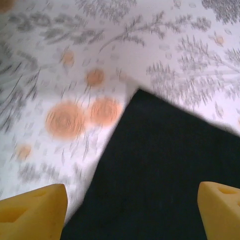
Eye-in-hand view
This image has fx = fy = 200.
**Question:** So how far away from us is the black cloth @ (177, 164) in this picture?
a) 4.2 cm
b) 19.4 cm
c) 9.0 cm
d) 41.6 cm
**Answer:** b

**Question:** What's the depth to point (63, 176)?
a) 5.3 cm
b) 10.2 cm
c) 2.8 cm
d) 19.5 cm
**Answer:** d

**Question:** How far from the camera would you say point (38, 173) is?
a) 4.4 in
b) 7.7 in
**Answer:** b

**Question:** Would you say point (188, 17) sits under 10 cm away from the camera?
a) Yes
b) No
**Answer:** b

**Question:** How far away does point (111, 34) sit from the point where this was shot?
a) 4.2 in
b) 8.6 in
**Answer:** b

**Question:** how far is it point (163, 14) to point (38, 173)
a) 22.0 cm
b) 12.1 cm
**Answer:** a

